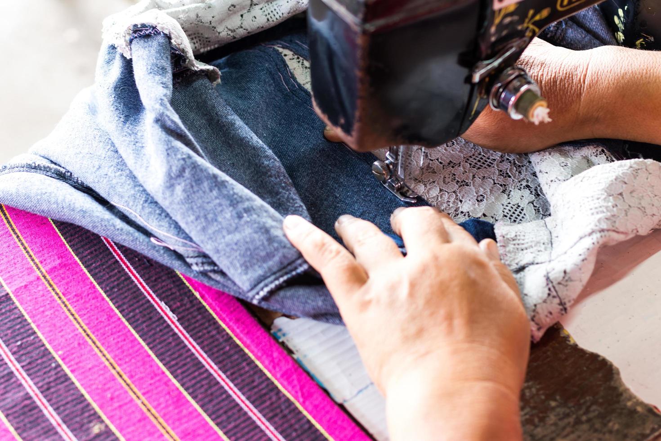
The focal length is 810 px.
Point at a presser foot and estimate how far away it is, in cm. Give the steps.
Position in the image: (395, 174)
Endpoints: (386, 155), (408, 203)
Span in the image = √((408 − 386)² + (203 − 155)²) = 53 px
Actual span ≈ 2.7 cm
Distance = focal length × actual span ÷ span in the image = 810 × 2.7 ÷ 53 = 41.3 cm
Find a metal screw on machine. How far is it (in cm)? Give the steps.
Position in the image: (519, 96)
Endpoints: (497, 78), (548, 122)
Span in the image = √((548 − 497)² + (122 − 78)²) = 67 px
Actual span ≈ 2.7 cm
Distance = focal length × actual span ÷ span in the image = 810 × 2.7 ÷ 67 = 32.6 cm
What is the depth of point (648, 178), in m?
0.388
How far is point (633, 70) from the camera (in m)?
0.404
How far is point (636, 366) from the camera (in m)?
0.359
